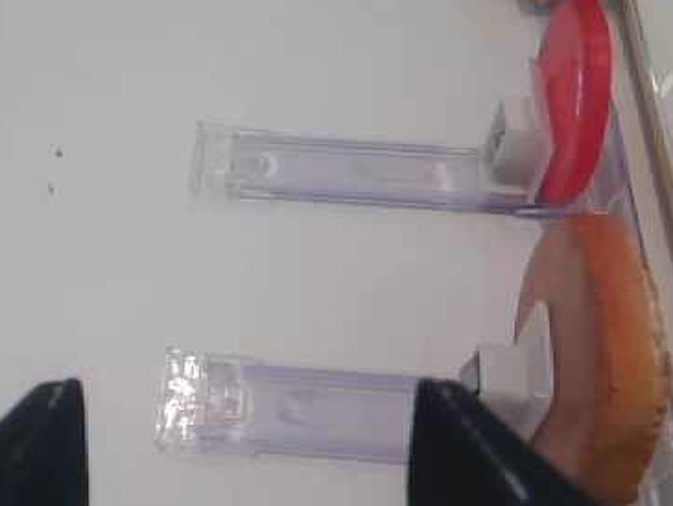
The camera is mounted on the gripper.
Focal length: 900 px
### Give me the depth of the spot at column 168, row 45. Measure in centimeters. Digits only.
43.8

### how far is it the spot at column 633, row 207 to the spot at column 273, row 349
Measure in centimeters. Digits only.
16.7

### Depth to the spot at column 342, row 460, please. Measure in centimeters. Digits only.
33.0

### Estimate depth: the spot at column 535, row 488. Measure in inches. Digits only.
3.6

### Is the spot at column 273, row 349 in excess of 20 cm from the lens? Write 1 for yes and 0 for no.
1

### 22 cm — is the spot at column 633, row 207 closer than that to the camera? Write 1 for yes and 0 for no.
0

